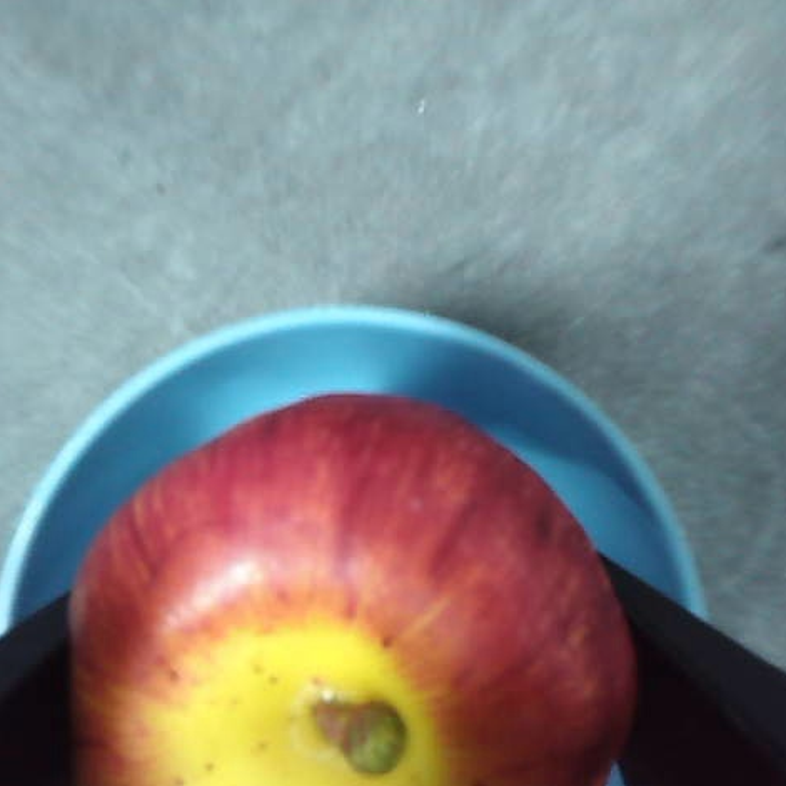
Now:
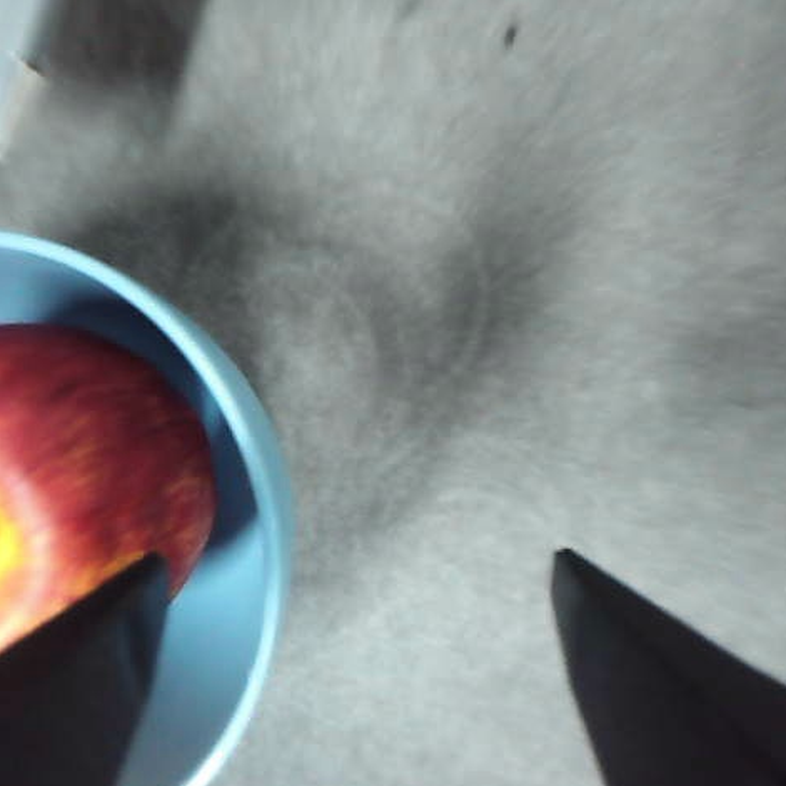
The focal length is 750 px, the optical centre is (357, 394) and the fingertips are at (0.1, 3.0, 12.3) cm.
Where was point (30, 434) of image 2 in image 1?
[527, 599]
